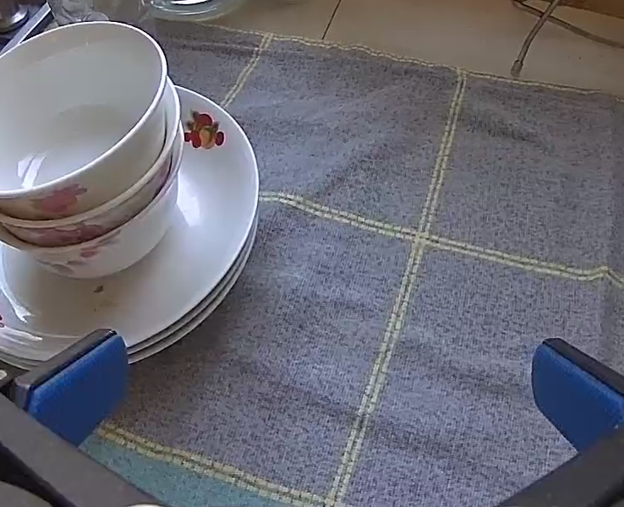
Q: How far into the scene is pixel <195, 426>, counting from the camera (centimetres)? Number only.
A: 28.4
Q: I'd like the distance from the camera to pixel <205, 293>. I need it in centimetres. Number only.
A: 27.6
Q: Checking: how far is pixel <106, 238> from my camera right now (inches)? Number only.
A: 10.3
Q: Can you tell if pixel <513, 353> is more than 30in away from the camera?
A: No
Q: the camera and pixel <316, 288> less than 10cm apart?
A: No
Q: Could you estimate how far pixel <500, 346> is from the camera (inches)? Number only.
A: 12.1
